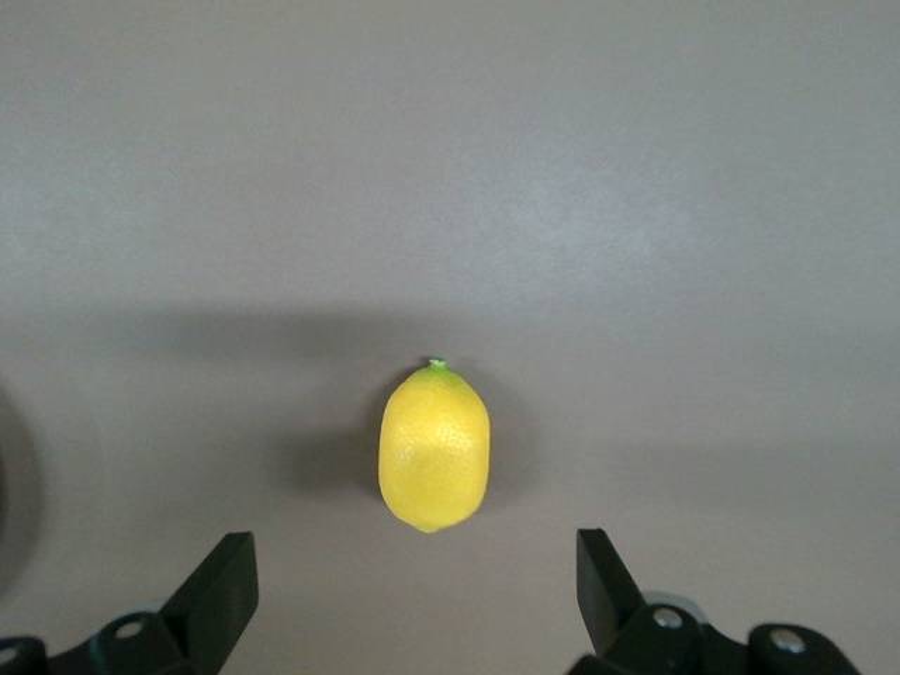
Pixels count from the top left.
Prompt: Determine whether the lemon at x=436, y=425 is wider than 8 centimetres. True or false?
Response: False

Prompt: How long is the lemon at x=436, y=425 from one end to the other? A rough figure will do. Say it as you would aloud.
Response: Nine centimetres

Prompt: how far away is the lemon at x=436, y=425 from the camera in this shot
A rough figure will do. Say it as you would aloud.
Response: Twenty-six centimetres

